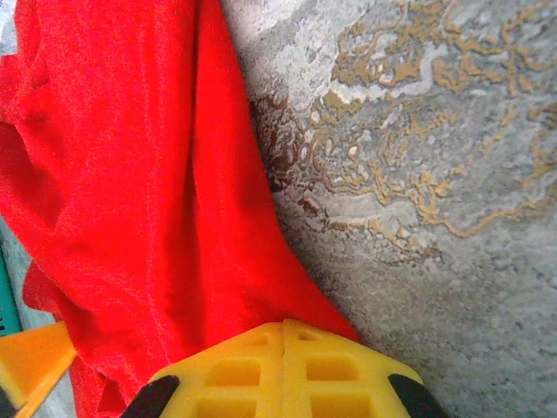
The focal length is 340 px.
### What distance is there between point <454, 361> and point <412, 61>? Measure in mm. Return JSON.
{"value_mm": 59}

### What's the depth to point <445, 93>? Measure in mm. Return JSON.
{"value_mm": 61}

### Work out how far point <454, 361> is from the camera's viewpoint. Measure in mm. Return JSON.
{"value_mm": 67}

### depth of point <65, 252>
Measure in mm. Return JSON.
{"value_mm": 170}

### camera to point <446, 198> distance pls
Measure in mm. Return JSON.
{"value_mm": 64}

